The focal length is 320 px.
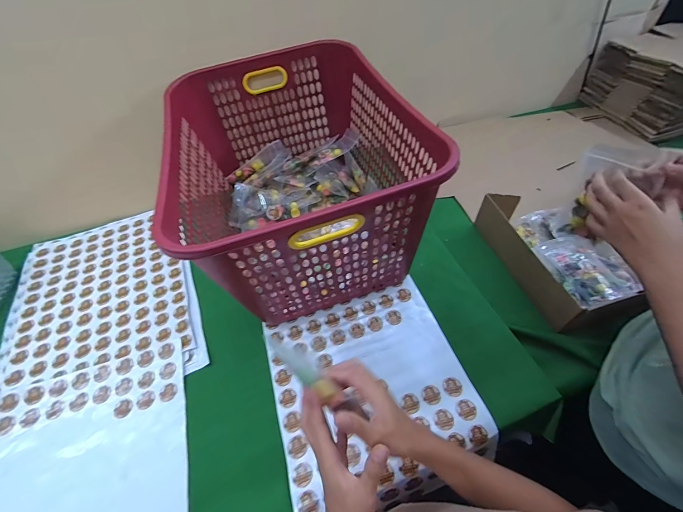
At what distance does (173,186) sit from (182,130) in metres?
0.225

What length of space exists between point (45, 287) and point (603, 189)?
1.113 m

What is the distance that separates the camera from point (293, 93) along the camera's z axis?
783 mm

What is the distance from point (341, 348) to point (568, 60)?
1.197 metres

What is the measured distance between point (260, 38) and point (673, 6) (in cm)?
128.7

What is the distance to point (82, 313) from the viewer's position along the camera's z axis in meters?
0.695

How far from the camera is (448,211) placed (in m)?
0.816

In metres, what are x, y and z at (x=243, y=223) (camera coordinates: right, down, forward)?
(-0.227, -0.076, 0.734)

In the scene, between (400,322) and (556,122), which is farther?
(556,122)

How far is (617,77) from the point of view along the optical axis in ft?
3.311

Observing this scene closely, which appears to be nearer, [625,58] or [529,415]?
[529,415]

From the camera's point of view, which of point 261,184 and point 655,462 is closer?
point 655,462

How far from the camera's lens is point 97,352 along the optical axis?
2.098 feet

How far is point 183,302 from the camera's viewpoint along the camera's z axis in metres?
0.693

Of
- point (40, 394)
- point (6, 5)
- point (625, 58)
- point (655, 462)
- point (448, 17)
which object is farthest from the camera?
point (448, 17)

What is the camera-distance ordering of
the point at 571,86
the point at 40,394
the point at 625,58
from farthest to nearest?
1. the point at 571,86
2. the point at 625,58
3. the point at 40,394

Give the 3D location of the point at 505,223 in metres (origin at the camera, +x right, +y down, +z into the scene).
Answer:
(0.341, -0.067, 0.656)

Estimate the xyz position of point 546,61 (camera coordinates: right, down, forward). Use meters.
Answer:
(0.676, -0.643, 1.045)

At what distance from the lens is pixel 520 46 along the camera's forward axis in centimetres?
102.0

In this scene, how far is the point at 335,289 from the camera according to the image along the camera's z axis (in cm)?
58.5

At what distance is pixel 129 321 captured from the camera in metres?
0.682

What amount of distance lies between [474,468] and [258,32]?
2.629 ft

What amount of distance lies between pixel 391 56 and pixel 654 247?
1.490 metres
